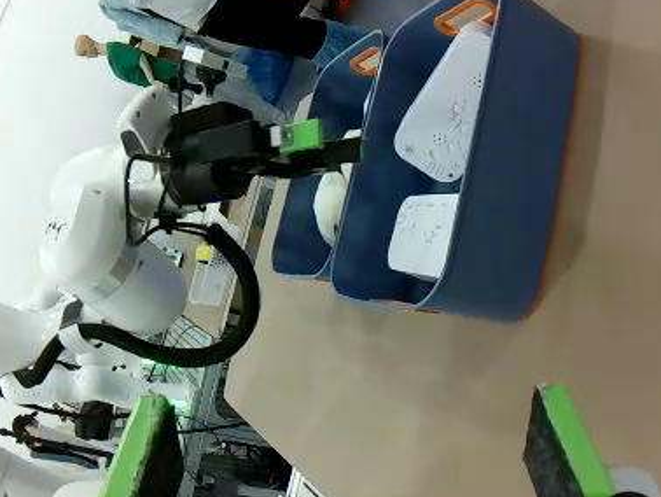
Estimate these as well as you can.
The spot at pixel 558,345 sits 43.2 cm from the camera.
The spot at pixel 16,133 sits 416.0 cm from the camera.
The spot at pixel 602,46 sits 46.3 cm from the camera.
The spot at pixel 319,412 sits 75.8 cm from the camera.
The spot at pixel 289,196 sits 79.9 cm from the camera.
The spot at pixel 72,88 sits 431.9 cm from the camera.
